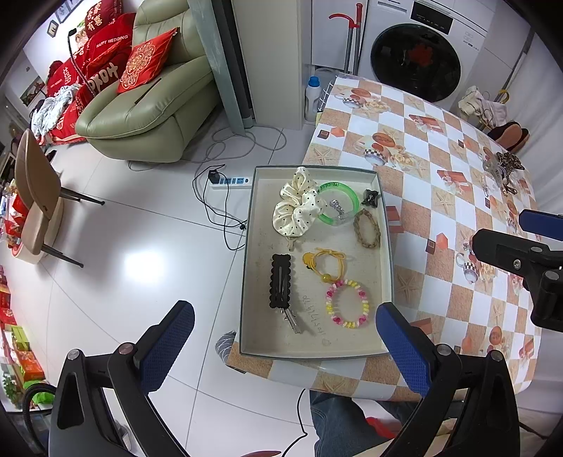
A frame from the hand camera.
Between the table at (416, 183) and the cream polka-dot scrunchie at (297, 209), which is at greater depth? The table, I'd say.
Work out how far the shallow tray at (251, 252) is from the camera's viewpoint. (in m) The depth is 0.320 m.
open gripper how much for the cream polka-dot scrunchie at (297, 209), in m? About 0.094 m.
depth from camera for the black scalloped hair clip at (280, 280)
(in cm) Estimated at 30.3 cm.
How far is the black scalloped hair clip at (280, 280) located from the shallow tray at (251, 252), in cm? roughly 6.1 cm
